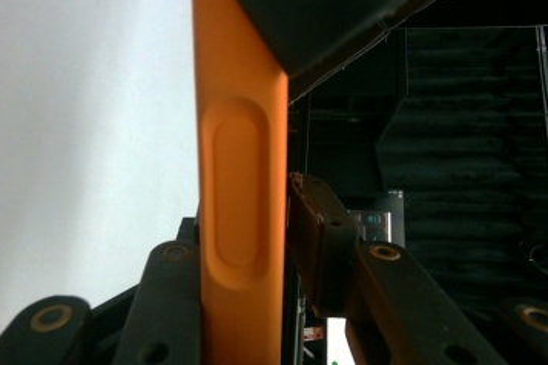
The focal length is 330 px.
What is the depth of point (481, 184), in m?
2.362
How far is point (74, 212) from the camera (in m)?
0.194
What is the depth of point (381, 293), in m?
0.058
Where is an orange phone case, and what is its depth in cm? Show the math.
Pixel: (240, 75)
Edges: (199, 181), (284, 179)
Size in pixels = sqrt((284 - 199)**2 + (181 - 179)**2) = 85 px
Real size ~ 1.3 cm
Distance = focal length * real size / size in pixels = 330 * 1.3 / 85 = 5.0 cm
